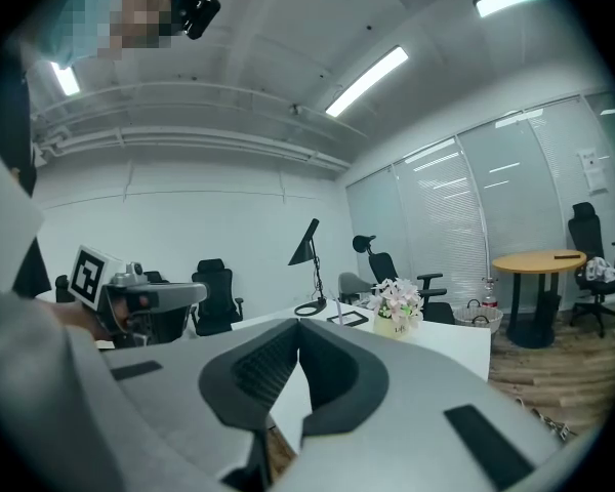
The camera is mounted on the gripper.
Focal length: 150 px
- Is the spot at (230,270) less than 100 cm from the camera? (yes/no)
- No.
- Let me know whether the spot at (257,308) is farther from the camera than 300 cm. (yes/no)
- No.
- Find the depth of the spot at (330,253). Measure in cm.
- 290.7 cm.
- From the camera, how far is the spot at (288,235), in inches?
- 99.8 in.
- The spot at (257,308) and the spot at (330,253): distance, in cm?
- 160.1 cm.
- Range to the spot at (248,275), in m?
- 2.125 m.
